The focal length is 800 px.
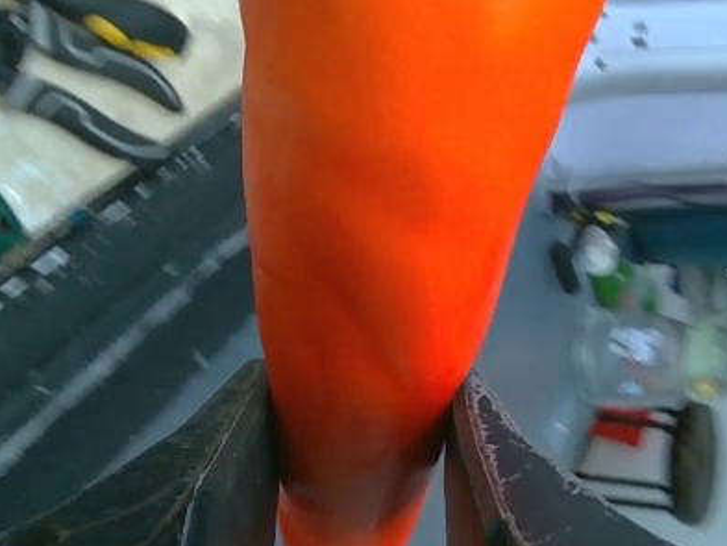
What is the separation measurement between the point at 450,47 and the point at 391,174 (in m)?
0.017

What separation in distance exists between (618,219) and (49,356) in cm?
75.3

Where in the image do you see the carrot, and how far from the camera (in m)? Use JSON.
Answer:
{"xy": [426, 89], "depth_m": 0.084}

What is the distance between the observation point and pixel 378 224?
96mm

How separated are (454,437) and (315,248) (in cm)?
3.7

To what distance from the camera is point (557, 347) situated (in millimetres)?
912

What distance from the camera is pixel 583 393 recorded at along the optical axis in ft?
3.138

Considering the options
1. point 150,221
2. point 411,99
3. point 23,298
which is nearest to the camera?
point 411,99

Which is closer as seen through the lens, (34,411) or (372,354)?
(372,354)

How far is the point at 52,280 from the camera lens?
40.7cm

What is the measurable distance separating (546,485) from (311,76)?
51mm

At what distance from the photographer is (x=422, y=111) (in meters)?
0.086

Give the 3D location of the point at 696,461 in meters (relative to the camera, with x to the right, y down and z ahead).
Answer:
(0.871, 0.491, 2.051)

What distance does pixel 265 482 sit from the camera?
0.291ft

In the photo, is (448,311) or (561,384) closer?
(448,311)

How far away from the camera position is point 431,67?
8.2cm

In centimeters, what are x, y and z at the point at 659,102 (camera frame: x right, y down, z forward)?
(30.2, -17.3, 79.0)

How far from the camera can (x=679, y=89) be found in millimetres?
499
